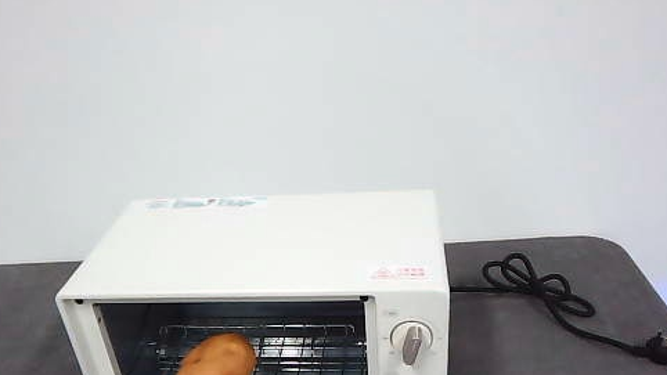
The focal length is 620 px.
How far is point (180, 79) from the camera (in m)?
0.893
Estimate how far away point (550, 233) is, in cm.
100.0
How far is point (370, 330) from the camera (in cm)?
56.6
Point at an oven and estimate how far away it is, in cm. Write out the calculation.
Pixel: (277, 241)
Endpoints: (77, 361), (449, 349)
Size in pixels = sqrt((449 - 77)**2 + (361 - 349)**2) = 372 px
Real size ~ 36.3 cm
Distance = focal length * real size / size in pixels = 620 * 36.3 / 372 = 60.5 cm
